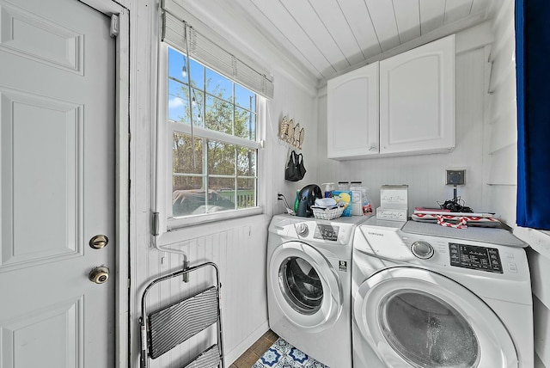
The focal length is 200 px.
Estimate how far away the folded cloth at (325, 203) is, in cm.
158.3
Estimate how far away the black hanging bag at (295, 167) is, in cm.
205.7
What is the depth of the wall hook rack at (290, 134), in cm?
206.8
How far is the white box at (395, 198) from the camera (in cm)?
166.1
